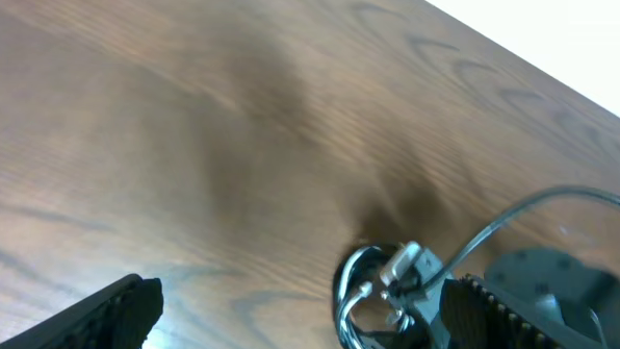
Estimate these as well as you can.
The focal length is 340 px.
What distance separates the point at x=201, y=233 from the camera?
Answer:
37.5 cm.
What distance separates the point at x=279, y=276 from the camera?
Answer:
39.4 cm.
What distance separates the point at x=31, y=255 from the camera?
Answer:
31.6 cm.
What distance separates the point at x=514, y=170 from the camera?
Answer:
57.0 cm.
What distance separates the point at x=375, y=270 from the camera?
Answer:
41.8 cm.
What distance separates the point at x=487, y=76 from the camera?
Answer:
60.3 cm.
